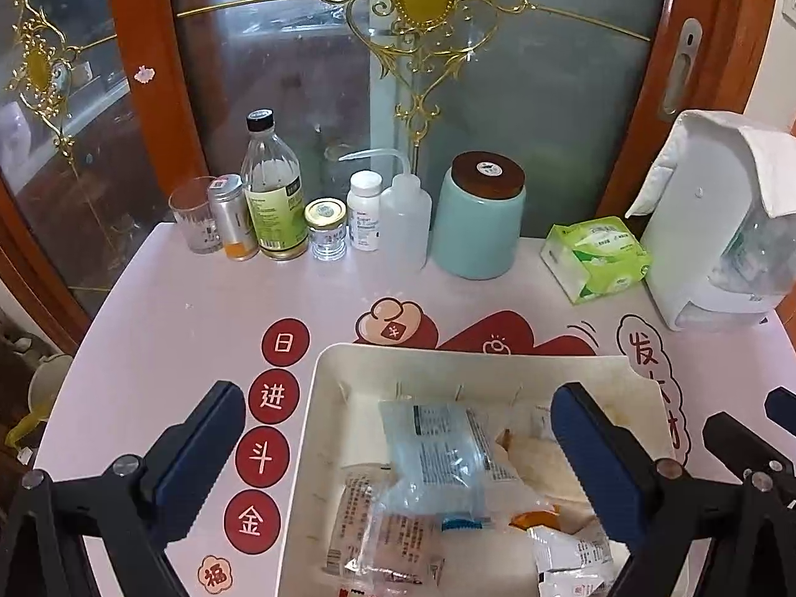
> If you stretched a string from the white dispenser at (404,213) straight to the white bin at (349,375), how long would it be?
Approximately 19.0 centimetres.
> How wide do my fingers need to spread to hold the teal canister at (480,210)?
Approximately 10.2 centimetres.
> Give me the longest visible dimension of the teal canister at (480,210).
Approximately 16.0 centimetres.
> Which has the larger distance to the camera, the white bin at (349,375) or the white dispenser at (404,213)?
The white dispenser.
